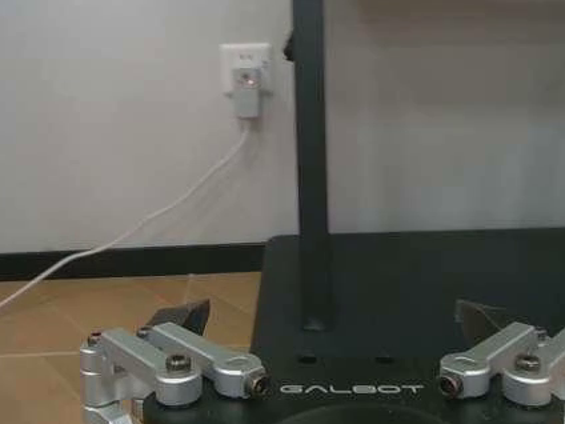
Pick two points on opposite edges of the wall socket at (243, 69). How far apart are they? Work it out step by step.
Physical span ≈ 8.5 cm
Opposite edges: (221, 70), (270, 68)
Apparent span = √((270 - 221)² + (70 - 68)²) = 49 px
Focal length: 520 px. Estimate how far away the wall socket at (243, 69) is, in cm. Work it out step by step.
Distance from the camera = focal length × physical span / apparent span = 520 × 8.5 / 49 = 90.2 cm
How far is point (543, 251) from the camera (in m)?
0.907
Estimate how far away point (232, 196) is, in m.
0.991
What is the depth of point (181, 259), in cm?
102.7
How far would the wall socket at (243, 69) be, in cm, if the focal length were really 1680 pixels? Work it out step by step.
Distance from the camera = focal length × physical span / apparent span = 1680 × 8.5 / 49 = 291.4 cm
